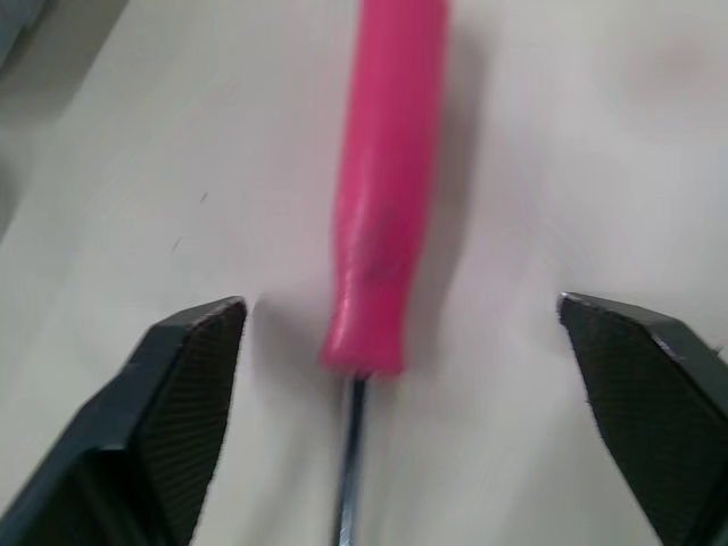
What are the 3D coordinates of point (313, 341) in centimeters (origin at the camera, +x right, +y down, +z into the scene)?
(-1.1, 1.5, 10.2)

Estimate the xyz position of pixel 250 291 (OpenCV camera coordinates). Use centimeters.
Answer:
(-2.6, 0.4, 10.4)

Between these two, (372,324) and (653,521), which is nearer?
(653,521)

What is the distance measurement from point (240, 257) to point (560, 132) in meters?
0.081

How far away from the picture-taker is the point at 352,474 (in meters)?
0.098

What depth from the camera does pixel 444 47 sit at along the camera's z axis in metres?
0.095

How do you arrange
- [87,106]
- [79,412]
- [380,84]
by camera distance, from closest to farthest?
[79,412] < [380,84] < [87,106]

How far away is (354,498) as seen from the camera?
0.098m

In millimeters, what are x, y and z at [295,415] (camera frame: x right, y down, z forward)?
(-15, 32, 100)

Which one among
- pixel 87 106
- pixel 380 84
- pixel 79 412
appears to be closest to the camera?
pixel 79 412

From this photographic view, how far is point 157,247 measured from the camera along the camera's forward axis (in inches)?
4.21

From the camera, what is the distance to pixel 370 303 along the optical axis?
9.1 cm

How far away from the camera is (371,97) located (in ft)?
0.294

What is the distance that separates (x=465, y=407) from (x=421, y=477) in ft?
0.059

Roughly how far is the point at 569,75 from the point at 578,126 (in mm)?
13

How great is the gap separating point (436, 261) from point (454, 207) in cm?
1.3

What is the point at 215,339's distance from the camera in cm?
8.1

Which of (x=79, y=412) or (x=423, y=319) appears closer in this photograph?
(x=79, y=412)

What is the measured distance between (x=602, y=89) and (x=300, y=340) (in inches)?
3.64

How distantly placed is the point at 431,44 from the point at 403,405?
0.078 m

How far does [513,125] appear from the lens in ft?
0.338

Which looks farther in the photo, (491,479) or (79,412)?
(491,479)

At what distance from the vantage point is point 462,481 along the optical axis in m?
0.096
